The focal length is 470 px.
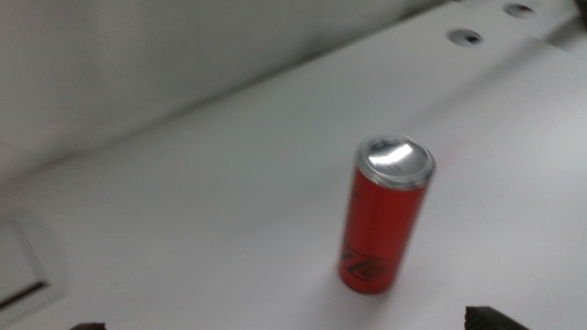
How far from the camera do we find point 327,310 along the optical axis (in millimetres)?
379

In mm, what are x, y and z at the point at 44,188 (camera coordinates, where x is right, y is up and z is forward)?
(-251, -24, 482)

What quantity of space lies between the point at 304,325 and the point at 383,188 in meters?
0.149

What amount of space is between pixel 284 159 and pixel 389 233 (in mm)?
198

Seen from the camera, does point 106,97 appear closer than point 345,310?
No

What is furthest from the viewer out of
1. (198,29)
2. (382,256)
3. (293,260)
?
(198,29)

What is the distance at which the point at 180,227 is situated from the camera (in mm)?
446

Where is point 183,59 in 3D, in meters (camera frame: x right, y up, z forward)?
(-0.120, 0.115, 0.514)

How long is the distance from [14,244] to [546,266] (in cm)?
47.8

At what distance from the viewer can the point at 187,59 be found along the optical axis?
51.7cm

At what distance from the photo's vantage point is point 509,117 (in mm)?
522

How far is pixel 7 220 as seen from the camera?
46.1cm

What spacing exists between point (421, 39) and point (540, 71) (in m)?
0.151

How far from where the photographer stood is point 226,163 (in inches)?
19.47

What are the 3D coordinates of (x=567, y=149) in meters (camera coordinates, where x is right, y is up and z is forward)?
(0.290, 0.017, 0.487)

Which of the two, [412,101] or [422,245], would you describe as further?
[412,101]

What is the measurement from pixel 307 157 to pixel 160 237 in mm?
168

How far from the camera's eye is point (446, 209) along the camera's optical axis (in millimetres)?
442

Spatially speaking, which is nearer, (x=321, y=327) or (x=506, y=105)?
(x=321, y=327)

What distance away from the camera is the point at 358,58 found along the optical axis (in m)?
0.591

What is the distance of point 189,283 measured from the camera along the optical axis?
406mm

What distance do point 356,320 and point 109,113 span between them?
12.59 inches

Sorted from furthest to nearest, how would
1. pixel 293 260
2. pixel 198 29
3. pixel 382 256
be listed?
pixel 198 29 > pixel 293 260 > pixel 382 256
